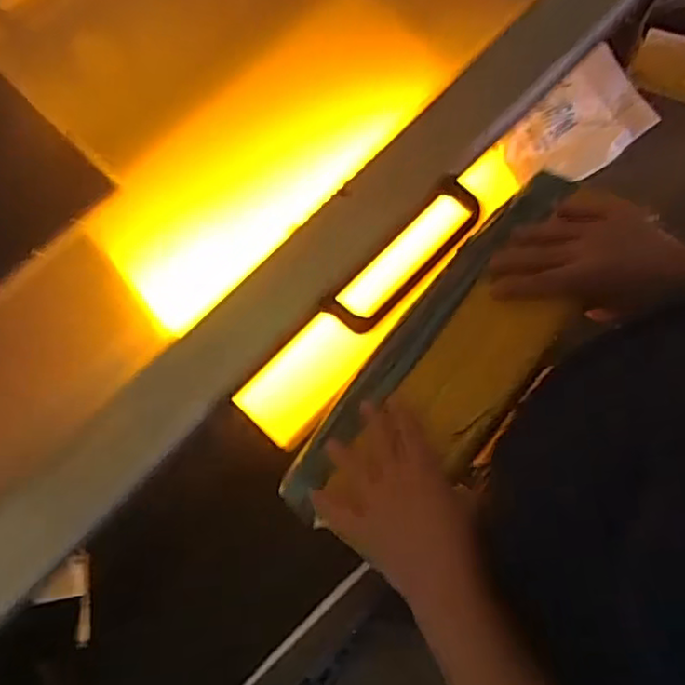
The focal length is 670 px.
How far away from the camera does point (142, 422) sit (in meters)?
0.620

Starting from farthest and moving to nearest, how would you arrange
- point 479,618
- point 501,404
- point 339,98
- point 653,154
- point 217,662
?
1. point 653,154
2. point 339,98
3. point 217,662
4. point 501,404
5. point 479,618

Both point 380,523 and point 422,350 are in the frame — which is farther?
point 422,350

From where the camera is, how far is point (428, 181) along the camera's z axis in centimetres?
68.7

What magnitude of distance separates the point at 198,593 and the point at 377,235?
53.2cm

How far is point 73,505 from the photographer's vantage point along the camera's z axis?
59.9 centimetres

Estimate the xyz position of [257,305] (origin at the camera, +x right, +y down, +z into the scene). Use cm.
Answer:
(-8.3, -3.6, 65.0)

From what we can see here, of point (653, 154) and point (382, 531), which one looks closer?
point (382, 531)

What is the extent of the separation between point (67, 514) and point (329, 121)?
0.637m

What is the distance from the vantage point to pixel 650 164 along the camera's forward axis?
104.2 centimetres

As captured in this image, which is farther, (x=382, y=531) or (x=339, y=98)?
(x=339, y=98)

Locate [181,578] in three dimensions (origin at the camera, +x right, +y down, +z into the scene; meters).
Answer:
(-0.212, 0.311, 0.883)

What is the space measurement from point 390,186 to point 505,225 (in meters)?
0.122

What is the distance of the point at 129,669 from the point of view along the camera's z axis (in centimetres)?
80.8

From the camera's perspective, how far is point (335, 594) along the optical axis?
2.687ft

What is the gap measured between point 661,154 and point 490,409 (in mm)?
687

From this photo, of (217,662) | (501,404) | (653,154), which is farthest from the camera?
(653,154)

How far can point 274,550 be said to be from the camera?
936 mm

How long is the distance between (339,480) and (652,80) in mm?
779

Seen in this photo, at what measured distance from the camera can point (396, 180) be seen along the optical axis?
674 millimetres

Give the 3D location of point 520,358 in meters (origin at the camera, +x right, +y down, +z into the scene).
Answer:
(0.153, 0.014, 0.574)

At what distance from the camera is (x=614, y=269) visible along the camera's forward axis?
1.842ft

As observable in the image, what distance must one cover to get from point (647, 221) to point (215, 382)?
16.31 inches
